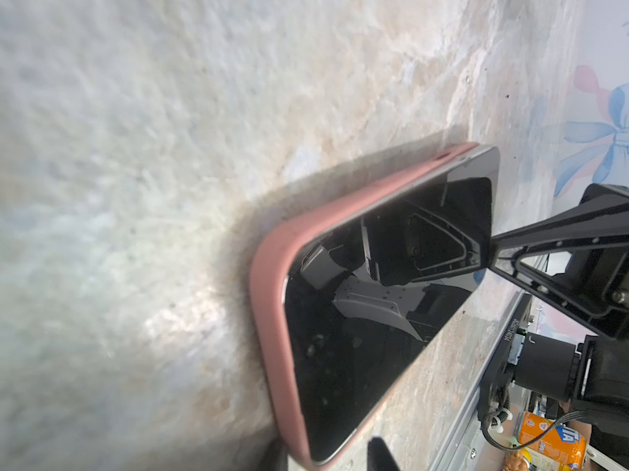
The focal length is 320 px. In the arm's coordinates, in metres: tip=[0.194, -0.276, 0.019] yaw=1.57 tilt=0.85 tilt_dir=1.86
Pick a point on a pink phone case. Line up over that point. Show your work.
Pink phone case: at (275, 255)
Going straight down, the gripper lands at: (323, 455)
Offset right in the image ≈ -0.014 m
Offset up in the image ≈ 0.058 m
Image right, in the arm's axes = (cos(yaw), sin(yaw)) = (cos(1.57), sin(1.57)) = (0.001, 1.000)
Image up, in the arm's axes = (-sin(yaw), cos(yaw)) = (-1.000, 0.001)
Move = offset right × image right + offset up × image up = -0.014 × (0.001, 1.000) + 0.058 × (-1.000, 0.001) = (-0.058, -0.014) m
New position = tip + move = (0.194, -0.276) + (-0.058, -0.014) = (0.136, -0.290) m
Distance to move = √((-0.058)² + (-0.014)²) = 0.060 m
Already lined up (within 0.02 m)? 0.060 ≥ 0.02, so no
